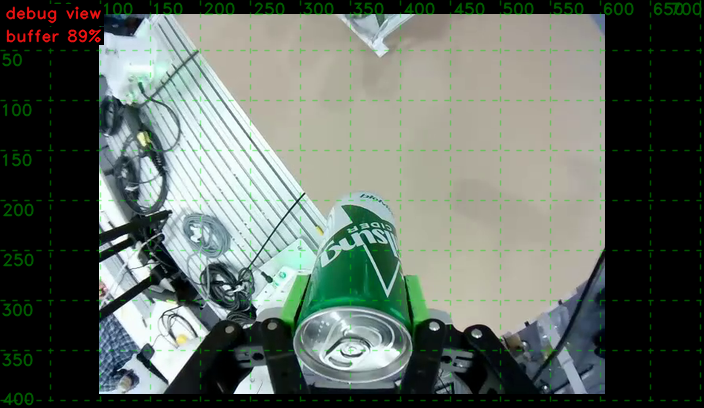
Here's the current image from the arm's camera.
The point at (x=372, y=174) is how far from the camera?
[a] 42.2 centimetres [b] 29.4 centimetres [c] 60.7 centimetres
a

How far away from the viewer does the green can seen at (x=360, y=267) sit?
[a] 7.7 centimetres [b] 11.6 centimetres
b

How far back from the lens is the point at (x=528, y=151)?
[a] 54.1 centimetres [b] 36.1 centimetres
b

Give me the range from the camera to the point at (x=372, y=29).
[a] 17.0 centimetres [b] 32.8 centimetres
b

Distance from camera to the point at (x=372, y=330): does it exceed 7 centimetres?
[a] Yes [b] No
a

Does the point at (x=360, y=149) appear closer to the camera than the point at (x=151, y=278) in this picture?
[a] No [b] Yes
b

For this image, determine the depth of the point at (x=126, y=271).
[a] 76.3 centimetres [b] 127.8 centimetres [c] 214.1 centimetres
a

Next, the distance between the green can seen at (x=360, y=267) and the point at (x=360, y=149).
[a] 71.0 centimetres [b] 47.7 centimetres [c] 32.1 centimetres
c

